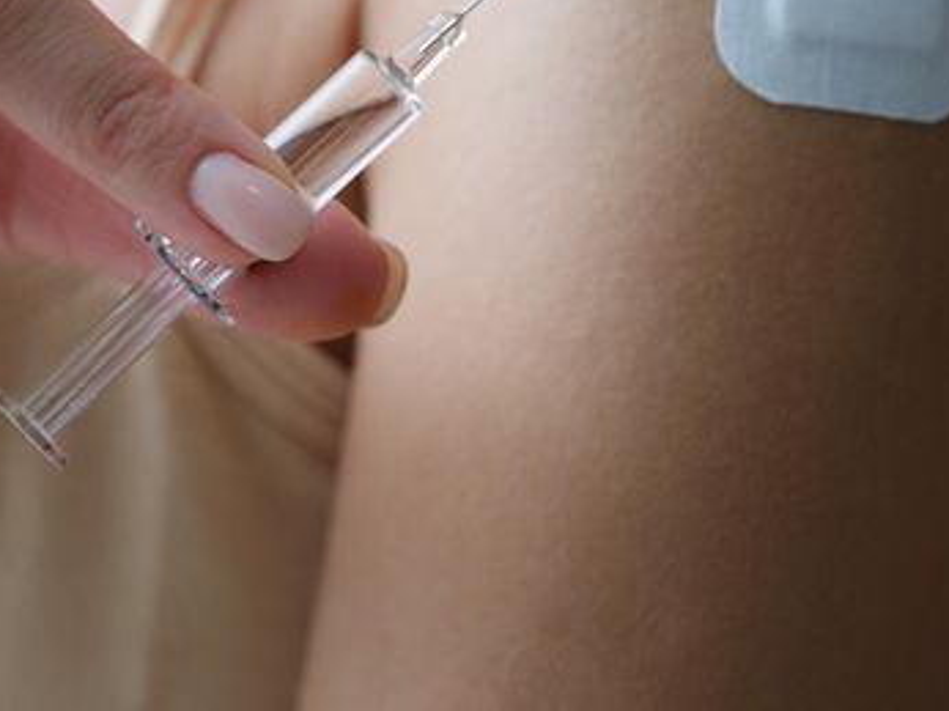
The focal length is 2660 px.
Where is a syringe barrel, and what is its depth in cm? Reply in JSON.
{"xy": [346, 124], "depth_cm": 30.9}
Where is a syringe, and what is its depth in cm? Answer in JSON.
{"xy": [319, 177], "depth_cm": 31.0}
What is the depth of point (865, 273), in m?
0.323
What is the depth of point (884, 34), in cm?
32.4
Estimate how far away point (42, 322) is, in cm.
35.5
